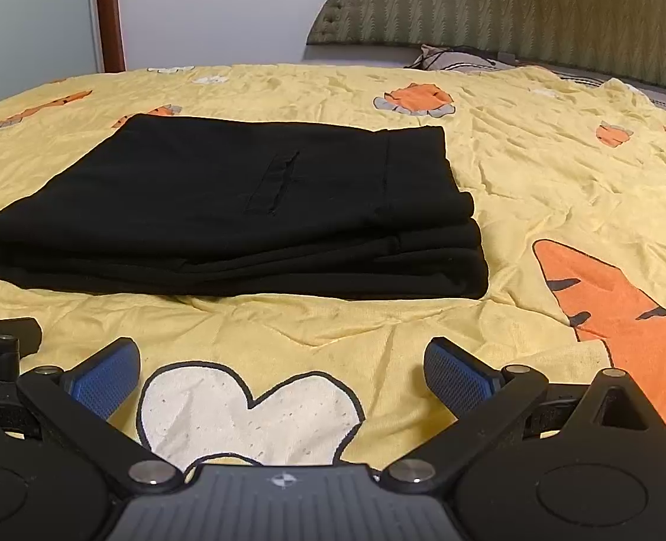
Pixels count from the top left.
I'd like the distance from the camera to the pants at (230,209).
21.7 centimetres
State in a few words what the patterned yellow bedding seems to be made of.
soft woven fabric
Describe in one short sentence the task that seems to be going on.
A gripper seems to be folding or handling a garment on a bed.
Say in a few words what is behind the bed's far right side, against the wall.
a padded, patterned headboard
